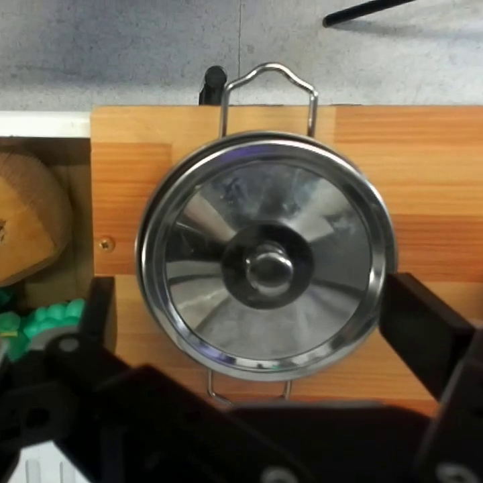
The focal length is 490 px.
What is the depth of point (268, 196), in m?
0.20
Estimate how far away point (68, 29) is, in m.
0.77
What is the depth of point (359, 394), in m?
0.24
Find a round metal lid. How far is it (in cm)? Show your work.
Location: (280, 329)
Endpoints: (186, 159), (346, 353)
Size in pixels = sqrt((346 - 186)**2 + (353 - 159)**2) = 251 px
Actual size ~ 10.6 cm
Distance from the camera = focal length * actual size / size in pixels = 490 * 10.6 / 251 = 20.7 cm
